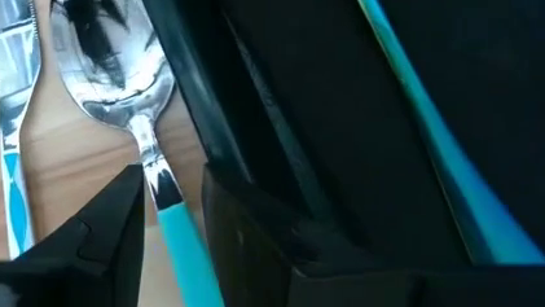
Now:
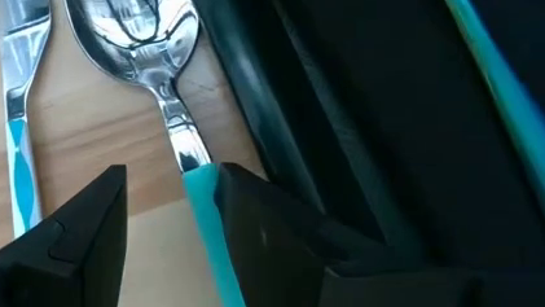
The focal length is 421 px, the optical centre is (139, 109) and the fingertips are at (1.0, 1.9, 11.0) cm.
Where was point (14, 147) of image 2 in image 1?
[9, 176]
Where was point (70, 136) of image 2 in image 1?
[59, 166]
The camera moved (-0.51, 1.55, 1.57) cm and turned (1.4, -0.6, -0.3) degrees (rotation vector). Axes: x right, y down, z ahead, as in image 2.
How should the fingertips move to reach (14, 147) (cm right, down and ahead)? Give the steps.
Match in image 1: (9, 176)
Lens distortion: small
Corrected for the turn = (9, 176) rotated by (-1.4, 0.6, 0.3) degrees = (13, 186)
Shift in y = 186 − 147 = 39 px
Pixels from centre = 186 − 109 = 77 px
Depth = (focal length × move down − pixels from centre × move ahead) / shift = (421 × 1.55 − 77 × 1.57) / 39 = (652.55 − 120.89) / 39 = 531.66 / 39 = 13.6 cm
Right of the camera = (x − centre x) × depth / focal length = (14 − 139) × 13.6 / 421 = -4.0 cm
Down from the camera = (y − centre y) × depth / focal length = (147 − 109) × 13.6 / 421 = 1.2 cm
From the fingertips = (right, down, depth) − fingertips = (-4.0, 1.2, 13.6) − (1.0, 1.9, 11.0) = (-5.0, -0.7, 2.6) cm
Would closing now pinch that exact spot? no
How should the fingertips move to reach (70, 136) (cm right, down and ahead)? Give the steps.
Match in image 1: (59, 166)
Lens distortion: small
Corrected for the turn = (59, 166) rotated by (-1.4, 0.6, 0.3) degrees = (63, 176)
Shift in y = 176 − 136 = 40 px
Pixels from centre = 176 − 109 = 67 px
Depth = (focal length × move down − pixels from centre × move ahead) / shift = (421 × 1.55 − 67 × 1.57) / 40 = (652.55 − 105.19) / 40 = 547.36 / 40 = 13.7 cm
Right of the camera = (x − centre x) × depth / focal length = (70 − 139) × 13.7 / 421 = -2.2 cm
Down from the camera = (y − centre y) × depth / focal length = (136 − 109) × 13.7 / 421 = 0.9 cm
From the fingertips = (right, down, depth) − fingertips = (-2.2, 0.9, 13.7) − (1.0, 1.9, 11.0) = (-3.2, -1.0, 2.7) cm
Would closing now pinch that exact spot? no
